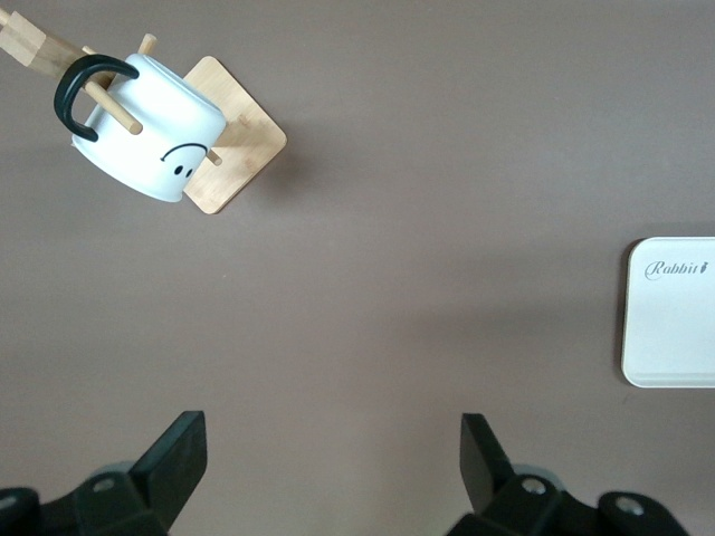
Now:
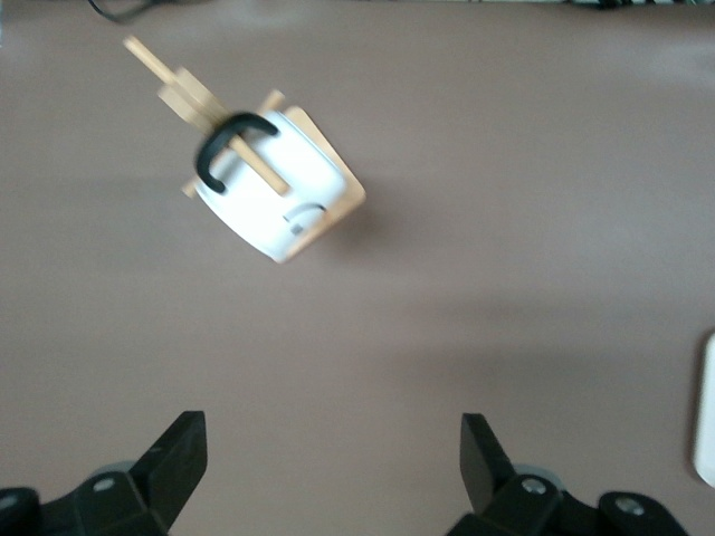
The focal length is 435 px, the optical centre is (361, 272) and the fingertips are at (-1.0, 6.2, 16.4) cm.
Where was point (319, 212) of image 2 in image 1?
[200, 150]
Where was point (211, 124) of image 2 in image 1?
[64, 70]
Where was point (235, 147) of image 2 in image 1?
[87, 91]
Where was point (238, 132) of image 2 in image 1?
[93, 76]
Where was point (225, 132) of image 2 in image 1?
[79, 77]
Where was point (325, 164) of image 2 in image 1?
[191, 101]
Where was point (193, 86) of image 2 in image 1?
[27, 29]
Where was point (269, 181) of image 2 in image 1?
[121, 121]
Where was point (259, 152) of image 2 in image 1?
[119, 94]
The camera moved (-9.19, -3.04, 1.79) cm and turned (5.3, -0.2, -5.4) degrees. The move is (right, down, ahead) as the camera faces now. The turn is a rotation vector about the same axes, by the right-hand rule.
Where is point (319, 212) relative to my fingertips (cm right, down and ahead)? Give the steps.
In image 1: (200, 150)
Lens distortion: small
Without the rotation = (200, 150) rotated by (-5.3, 0.2, 5.4) degrees = (215, 178)
Disparity in x = 215 - 319 = -104 px
Pixels from centre = 215 - 361 = -146 px
Depth = (focal length × move right - pixels from centre × move ahead) / disparity = (435 × (-9.19) - (-146) × 1.79) / (-104) = (-3997.65 - (-261.34)) / (-104) = -3736.31 / (-104) = 35.9 cm
Right of the camera = (x - centre x) × depth / focal length = (319 - 361) × 35.9 / 435 = -3.5 cm
Down from the camera = (y - centre y) × depth / focal length = (212 - 272) × 35.9 / 435 = -5.0 cm
From the fingertips = (right, down, depth) - fingertips = (-3.5, -5.0, 35.9) - (-1.0, 6.2, 16.4) = (-2.5, -11.2, 19.5) cm
Between the fingers? no
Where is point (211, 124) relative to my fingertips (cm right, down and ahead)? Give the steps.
In image 1: (64, 70)
Lens distortion: small
Without the rotation = (64, 70) rotated by (-5.3, 0.2, 5.4) degrees = (96, 92)
Disparity in x = 96 - 211 = -115 px
Pixels from centre = 96 - 361 = -265 px
Depth = (focal length × move right - pixels from centre × move ahead) / disparity = (435 × (-9.19) - (-265) × 1.79) / (-115) = (-3997.65 - (-474.35)) / (-115) = -3523.3 / (-115) = 30.6 cm
Right of the camera ≈ -10.6 cm
Down from the camera ≈ -10.6 cm
From the fingertips = (right, down, depth) - fingertips = (-10.6, -10.6, 30.6) - (-1.0, 6.2, 16.4) = (-9.6, -16.8, 14.2) cm
Between the fingers? no
